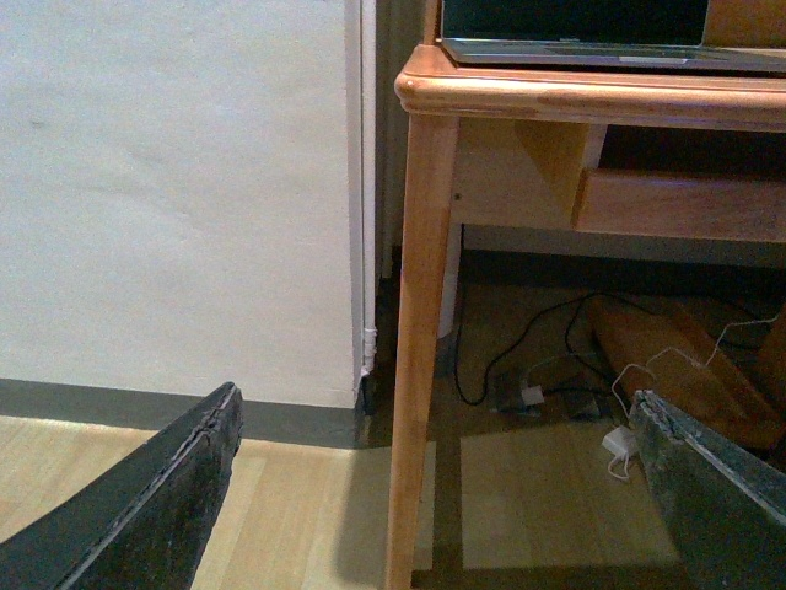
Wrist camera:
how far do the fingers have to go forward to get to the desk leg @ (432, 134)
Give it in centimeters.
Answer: 30.9 cm
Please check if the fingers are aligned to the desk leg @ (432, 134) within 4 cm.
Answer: Yes
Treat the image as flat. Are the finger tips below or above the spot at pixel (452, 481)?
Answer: Above
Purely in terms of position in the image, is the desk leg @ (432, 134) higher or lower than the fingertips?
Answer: Higher
